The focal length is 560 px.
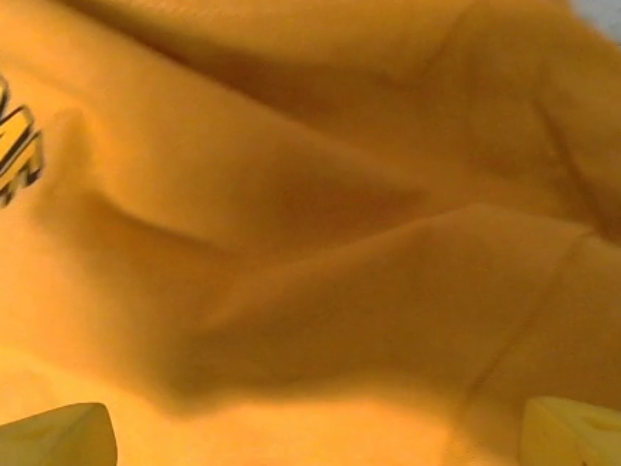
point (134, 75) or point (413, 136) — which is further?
point (413, 136)

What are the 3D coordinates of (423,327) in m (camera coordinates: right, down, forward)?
(0.025, 0.021, 0.126)

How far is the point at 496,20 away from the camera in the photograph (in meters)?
0.15

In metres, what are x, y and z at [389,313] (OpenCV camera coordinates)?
(0.018, 0.018, 0.129)

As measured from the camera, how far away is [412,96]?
6.17 inches

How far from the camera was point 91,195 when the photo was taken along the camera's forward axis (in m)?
0.14

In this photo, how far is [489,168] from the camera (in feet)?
0.51

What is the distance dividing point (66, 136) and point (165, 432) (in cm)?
7.6

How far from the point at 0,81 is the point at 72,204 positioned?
0.04 meters

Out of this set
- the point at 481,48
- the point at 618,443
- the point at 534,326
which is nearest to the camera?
the point at 618,443

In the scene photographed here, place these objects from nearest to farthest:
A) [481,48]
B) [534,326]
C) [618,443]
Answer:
[618,443] → [534,326] → [481,48]

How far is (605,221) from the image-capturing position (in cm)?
14.8

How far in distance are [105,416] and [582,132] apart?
13.2cm

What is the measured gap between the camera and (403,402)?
0.12 metres

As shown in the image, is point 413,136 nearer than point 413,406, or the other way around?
point 413,406

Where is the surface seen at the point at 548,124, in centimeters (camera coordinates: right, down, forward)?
(6.5, -3.0, 15.0)

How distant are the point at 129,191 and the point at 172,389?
0.05m

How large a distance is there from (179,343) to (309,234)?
0.04 meters

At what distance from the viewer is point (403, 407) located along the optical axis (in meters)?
0.12

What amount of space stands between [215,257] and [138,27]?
0.06 m

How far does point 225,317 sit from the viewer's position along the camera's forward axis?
13.2 cm

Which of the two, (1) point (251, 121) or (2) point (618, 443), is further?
(1) point (251, 121)

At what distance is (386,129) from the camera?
0.16 meters
